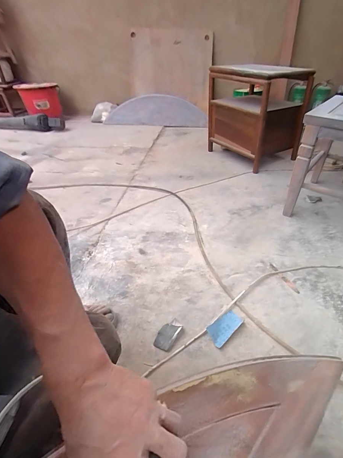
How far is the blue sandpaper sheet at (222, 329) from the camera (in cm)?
73.2
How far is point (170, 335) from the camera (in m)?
0.698
